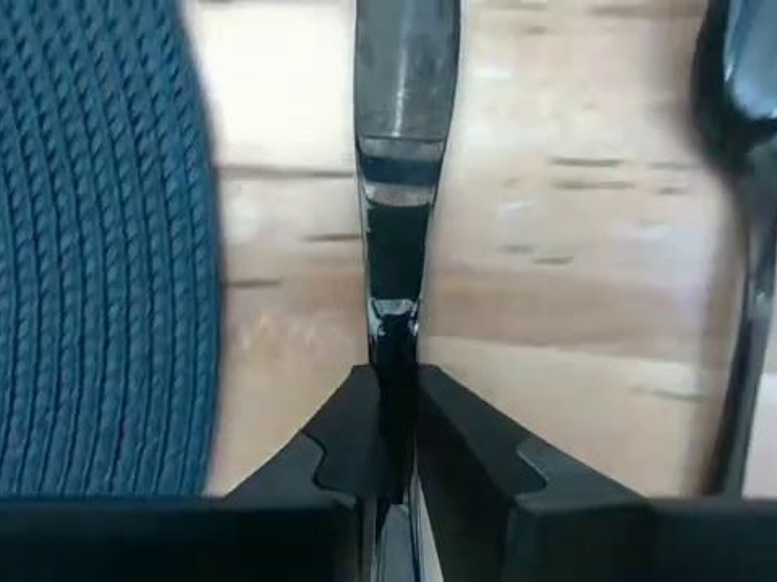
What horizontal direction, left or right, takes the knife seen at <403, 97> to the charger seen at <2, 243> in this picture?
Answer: left
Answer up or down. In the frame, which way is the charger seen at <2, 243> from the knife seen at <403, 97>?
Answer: down
